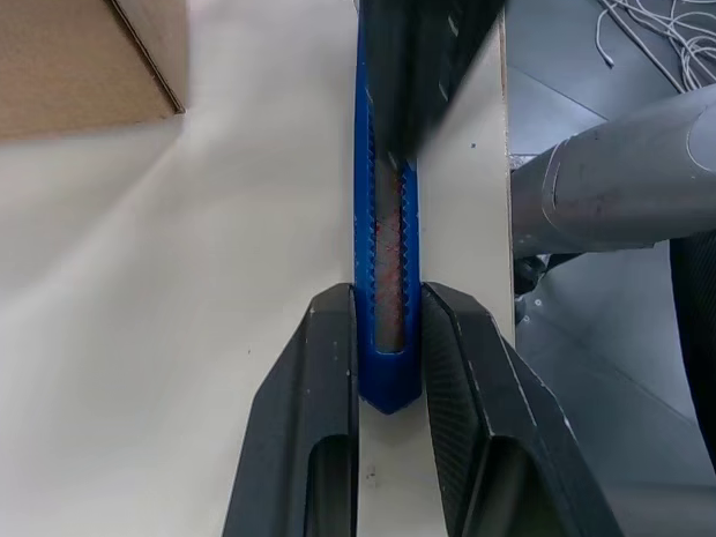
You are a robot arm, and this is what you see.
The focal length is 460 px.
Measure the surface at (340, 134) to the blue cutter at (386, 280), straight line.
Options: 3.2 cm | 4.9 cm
4.9 cm
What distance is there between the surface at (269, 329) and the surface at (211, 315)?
1.5 cm
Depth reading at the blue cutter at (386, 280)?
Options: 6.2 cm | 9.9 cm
9.9 cm
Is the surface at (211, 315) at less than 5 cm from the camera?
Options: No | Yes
No
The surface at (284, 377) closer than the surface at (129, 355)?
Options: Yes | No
Yes
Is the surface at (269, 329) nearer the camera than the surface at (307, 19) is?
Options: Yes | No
Yes
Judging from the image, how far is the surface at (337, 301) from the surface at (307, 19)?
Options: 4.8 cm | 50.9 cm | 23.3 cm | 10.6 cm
10.6 cm
